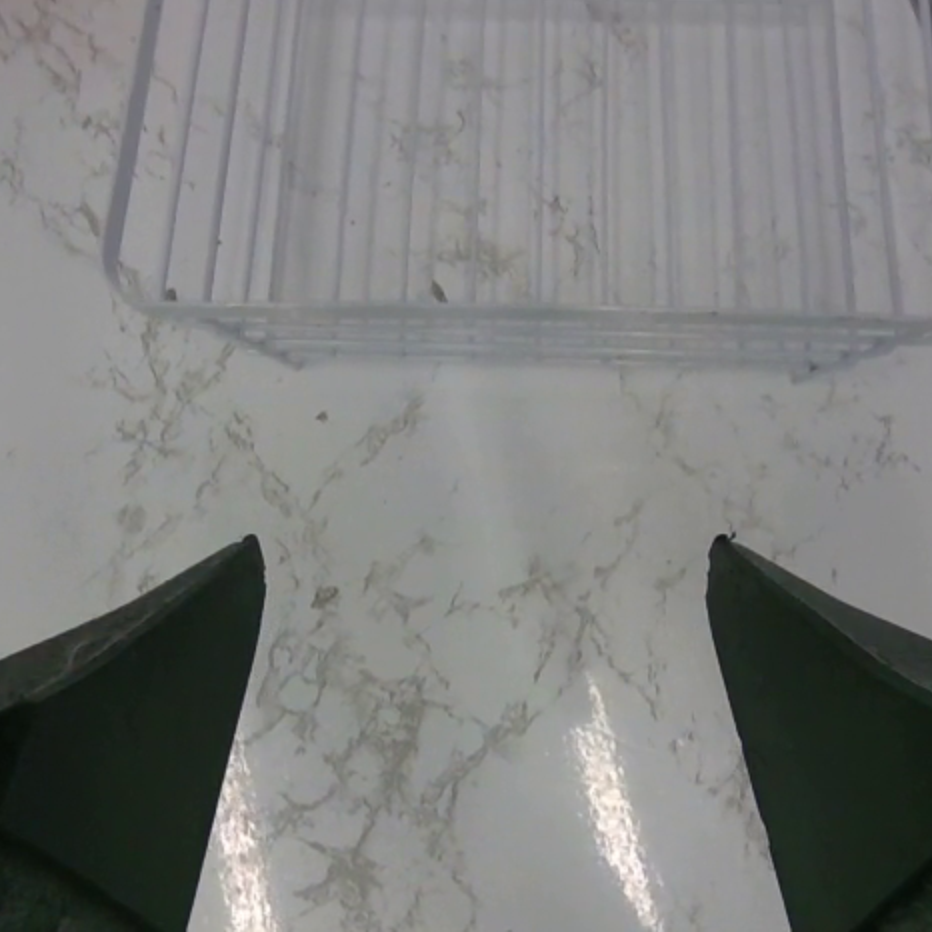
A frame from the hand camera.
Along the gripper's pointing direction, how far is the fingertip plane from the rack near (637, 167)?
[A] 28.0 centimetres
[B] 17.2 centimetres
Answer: [A]
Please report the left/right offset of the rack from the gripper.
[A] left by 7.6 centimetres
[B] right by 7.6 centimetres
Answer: [B]
